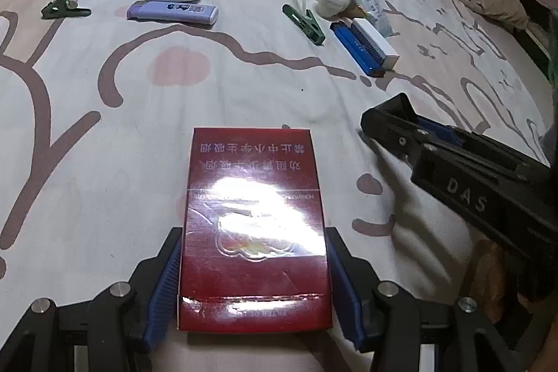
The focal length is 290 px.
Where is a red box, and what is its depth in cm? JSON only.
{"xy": [253, 269], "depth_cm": 9.7}
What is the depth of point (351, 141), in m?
0.174
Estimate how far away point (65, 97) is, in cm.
14.7
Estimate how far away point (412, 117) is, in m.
0.168
